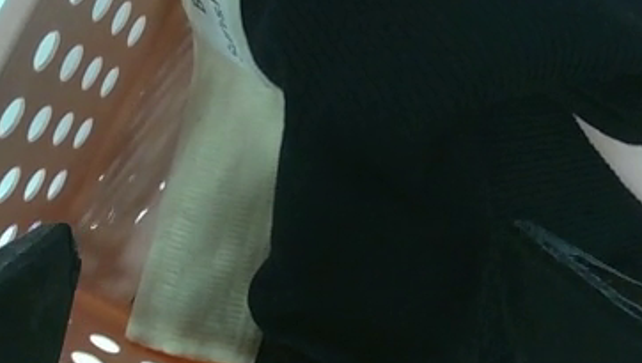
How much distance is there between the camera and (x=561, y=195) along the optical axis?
18.1 cm

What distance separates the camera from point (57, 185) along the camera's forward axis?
0.183 meters

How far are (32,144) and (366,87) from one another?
72 mm

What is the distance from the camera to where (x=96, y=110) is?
0.603ft

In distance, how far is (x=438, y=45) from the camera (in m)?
0.144

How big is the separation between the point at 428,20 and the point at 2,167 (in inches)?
3.50

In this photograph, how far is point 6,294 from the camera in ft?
0.375

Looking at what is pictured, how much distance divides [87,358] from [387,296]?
8.4cm

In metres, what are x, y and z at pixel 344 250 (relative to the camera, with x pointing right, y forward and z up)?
(0.005, 0.155, -0.014)

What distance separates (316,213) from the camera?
0.506ft

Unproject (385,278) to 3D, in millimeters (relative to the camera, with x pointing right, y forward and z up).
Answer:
(13, 156, -19)

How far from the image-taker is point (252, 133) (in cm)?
21.2

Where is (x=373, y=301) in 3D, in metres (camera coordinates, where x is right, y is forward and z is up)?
(0.010, 0.156, -0.024)

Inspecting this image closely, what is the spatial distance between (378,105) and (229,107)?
0.077m

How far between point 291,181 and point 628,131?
0.086 m

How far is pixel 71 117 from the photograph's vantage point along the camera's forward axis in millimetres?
172

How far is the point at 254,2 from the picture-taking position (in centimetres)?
15.5

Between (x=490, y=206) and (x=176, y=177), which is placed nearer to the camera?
(x=490, y=206)

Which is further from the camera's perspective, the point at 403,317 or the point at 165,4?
the point at 165,4
